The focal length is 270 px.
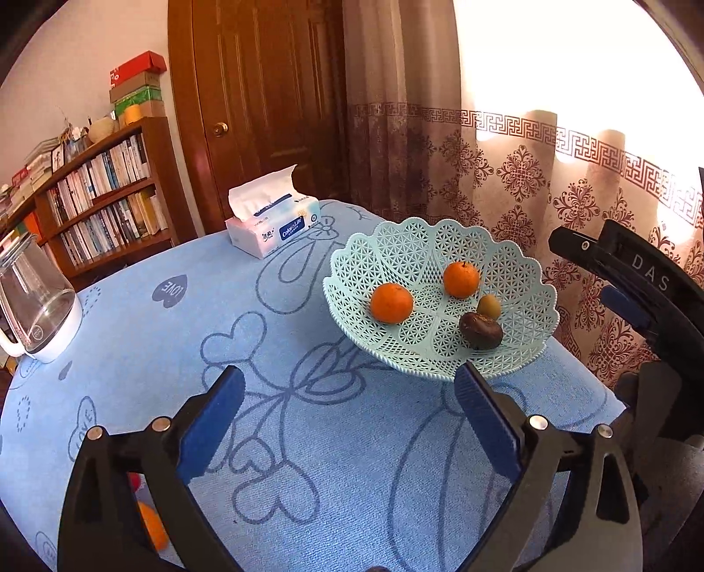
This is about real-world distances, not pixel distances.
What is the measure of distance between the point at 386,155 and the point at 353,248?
29.24 inches

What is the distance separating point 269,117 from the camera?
1029mm

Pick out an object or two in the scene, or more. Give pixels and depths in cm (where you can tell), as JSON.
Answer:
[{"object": "desk", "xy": [131, 335], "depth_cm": 26.2}, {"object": "glass kettle", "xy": [34, 304]}, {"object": "curtain", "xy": [528, 176], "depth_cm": 52.5}, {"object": "dark brown fruit", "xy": [480, 331], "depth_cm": 20.7}, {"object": "tissue pack", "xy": [272, 229], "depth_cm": 36.7}, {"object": "orange fruit", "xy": [151, 526]}]

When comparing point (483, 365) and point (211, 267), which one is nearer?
point (483, 365)

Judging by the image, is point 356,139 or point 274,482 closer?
point 274,482

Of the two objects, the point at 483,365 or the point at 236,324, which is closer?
the point at 483,365

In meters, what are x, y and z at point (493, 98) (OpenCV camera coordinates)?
(0.341, -0.454, 0.454)

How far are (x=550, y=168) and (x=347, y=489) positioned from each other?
0.70m

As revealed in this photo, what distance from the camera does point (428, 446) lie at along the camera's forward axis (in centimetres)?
16.5

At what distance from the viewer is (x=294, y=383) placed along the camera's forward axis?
216 millimetres

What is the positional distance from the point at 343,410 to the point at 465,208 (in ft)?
2.21

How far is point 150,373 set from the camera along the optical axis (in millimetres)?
219

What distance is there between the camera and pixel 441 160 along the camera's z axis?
0.82 m

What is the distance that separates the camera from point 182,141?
0.96 meters

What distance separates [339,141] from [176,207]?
0.83 metres

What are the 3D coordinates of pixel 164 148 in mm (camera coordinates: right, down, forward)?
(-826, -635, 876)

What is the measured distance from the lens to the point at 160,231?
100.1 cm

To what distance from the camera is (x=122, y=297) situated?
0.32m
